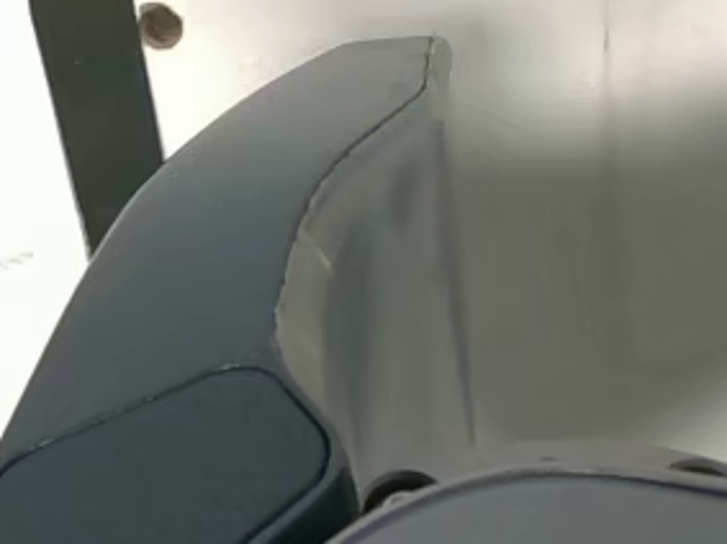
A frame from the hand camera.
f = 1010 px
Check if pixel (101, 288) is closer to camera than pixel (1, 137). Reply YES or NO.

YES.

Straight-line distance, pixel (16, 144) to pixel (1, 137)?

0.3 centimetres.

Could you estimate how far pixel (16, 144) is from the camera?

20.5 centimetres.

